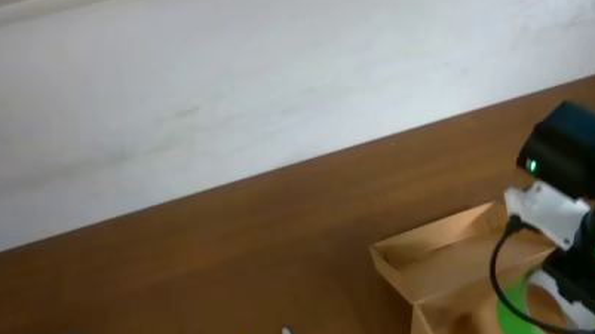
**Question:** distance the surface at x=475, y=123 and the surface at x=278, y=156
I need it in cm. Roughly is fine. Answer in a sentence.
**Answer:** The surface at x=475, y=123 and the surface at x=278, y=156 sit about 36 cm from each other.

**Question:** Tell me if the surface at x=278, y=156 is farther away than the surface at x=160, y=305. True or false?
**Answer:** true

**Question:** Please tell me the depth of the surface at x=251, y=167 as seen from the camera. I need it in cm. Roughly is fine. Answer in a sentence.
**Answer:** The picture puts the surface at x=251, y=167 at a depth of 84 cm.

